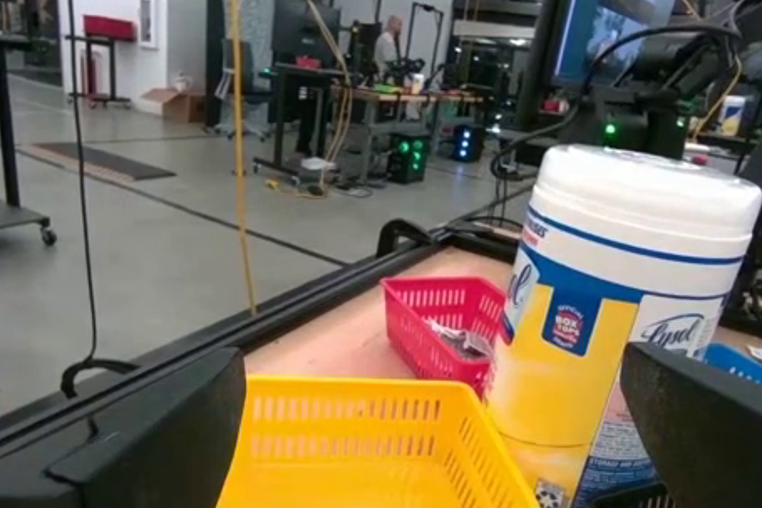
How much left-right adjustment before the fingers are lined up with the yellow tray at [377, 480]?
left 0.5 inches
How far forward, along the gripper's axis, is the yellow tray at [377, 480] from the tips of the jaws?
6.6 inches
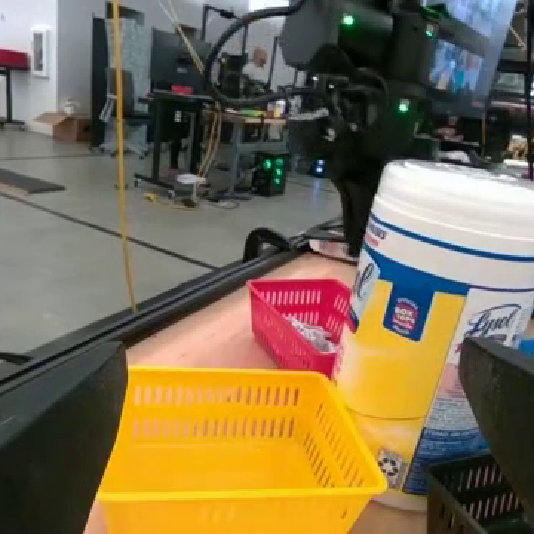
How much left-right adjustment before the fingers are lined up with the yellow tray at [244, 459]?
left 0.5 inches
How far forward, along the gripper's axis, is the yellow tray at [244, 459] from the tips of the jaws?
6.8 inches
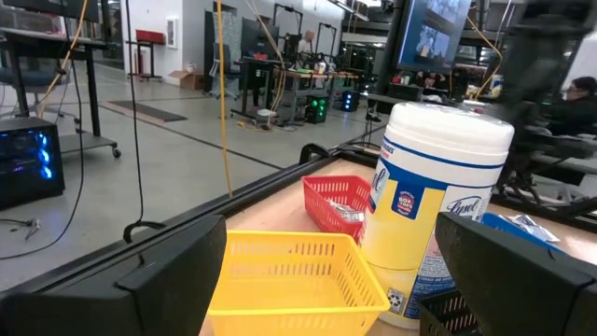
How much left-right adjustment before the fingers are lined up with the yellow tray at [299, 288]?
left 0.5 inches
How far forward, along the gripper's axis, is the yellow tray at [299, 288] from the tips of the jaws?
6.8 inches
